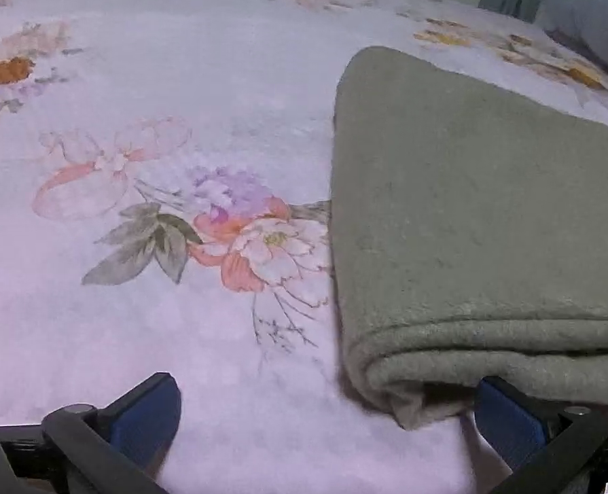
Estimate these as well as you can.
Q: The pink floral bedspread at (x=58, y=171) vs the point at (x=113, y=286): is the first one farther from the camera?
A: Yes.
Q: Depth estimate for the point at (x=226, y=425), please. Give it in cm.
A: 13.9 centimetres or so.
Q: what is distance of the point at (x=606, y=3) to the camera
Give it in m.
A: I'd say 0.880 metres.
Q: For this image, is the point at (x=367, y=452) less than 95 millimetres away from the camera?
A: No.
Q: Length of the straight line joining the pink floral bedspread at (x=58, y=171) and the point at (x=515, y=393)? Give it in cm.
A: I'd say 22.8 centimetres.
